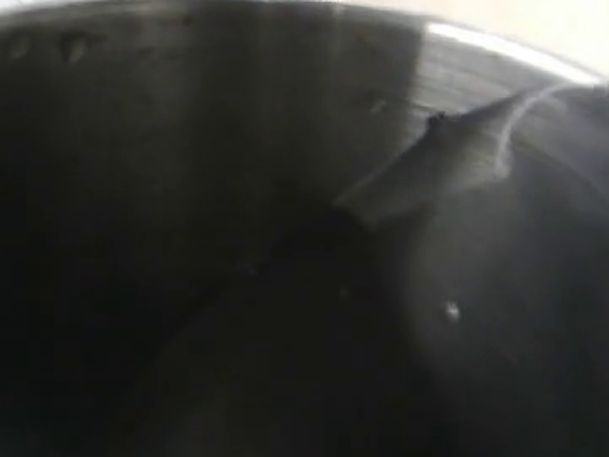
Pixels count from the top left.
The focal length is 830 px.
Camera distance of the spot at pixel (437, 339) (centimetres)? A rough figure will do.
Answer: 14 cm
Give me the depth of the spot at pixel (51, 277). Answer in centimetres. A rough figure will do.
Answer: 13 cm
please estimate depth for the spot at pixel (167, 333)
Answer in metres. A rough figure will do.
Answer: 0.15 m
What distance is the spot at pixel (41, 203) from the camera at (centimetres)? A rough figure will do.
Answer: 13 cm
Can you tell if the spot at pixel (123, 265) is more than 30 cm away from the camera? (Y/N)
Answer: N
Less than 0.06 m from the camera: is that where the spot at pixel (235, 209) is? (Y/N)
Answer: N
